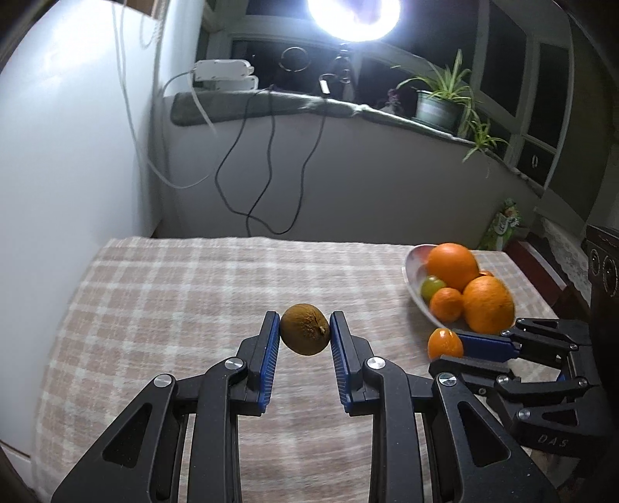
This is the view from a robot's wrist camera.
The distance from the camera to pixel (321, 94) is 46 centimetres.
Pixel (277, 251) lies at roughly 31 centimetres from the camera.
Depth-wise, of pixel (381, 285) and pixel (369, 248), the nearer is pixel (381, 285).
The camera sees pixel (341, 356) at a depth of 9 centimetres.
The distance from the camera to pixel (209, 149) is 46 centimetres.
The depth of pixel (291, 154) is 51 centimetres.
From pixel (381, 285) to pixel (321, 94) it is 45 centimetres.
